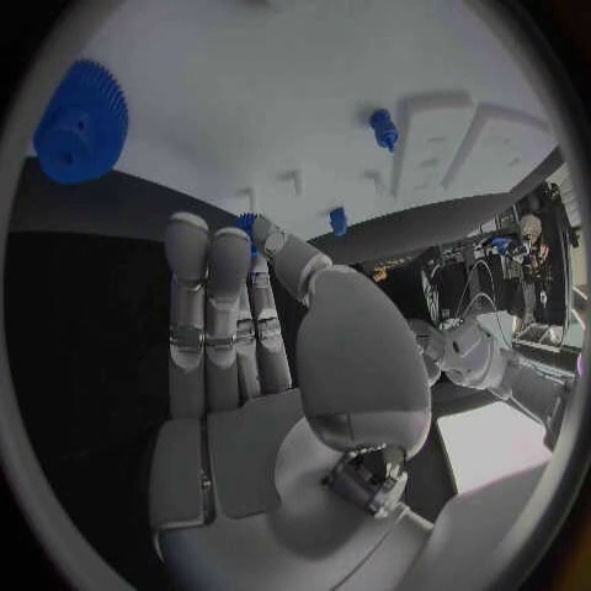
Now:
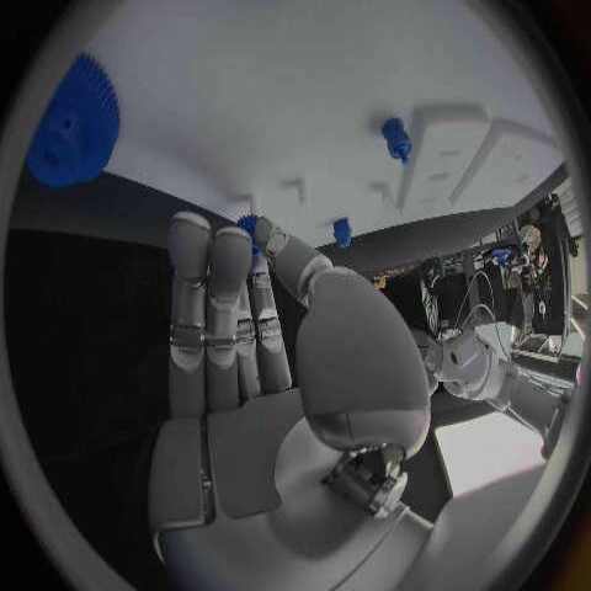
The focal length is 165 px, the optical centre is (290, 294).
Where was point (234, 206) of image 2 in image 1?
[234, 200]
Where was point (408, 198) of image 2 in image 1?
[400, 185]
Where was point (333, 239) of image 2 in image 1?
[329, 229]
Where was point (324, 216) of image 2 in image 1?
[320, 206]
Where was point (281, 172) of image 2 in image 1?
[276, 165]
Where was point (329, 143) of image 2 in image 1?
[320, 136]
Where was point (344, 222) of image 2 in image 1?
[339, 211]
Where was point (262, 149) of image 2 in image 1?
[258, 144]
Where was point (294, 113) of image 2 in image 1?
[287, 110]
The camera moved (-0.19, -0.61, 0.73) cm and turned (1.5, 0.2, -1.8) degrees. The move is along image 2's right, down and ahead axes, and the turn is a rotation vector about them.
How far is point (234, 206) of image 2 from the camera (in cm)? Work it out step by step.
In image 1: (234, 200)
Lens distortion: too large to triangulate
Depth by eye ≈ 13.0 cm
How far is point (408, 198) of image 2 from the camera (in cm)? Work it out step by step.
In image 1: (400, 185)
Lens distortion: too large to triangulate
Depth by eye ≈ 13.0 cm
